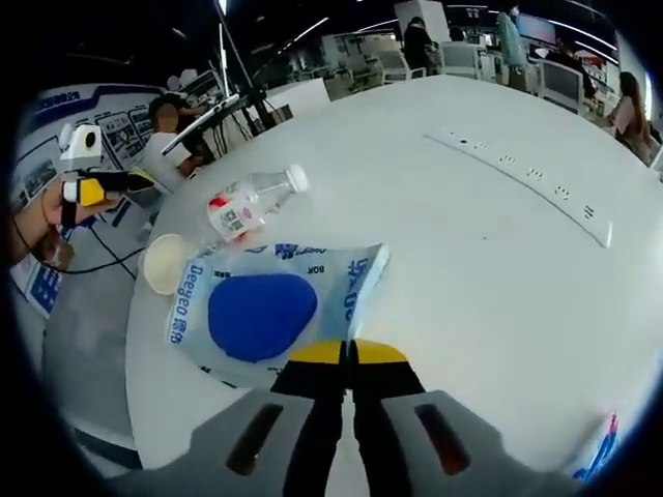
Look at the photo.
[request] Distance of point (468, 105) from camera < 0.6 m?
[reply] yes
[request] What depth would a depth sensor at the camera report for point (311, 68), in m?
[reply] 3.779
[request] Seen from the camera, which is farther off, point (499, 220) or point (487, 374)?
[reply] point (499, 220)
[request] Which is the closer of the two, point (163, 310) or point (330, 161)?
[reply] point (163, 310)
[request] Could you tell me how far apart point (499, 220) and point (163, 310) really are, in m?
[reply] 0.391
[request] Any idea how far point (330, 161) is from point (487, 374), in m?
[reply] 0.310
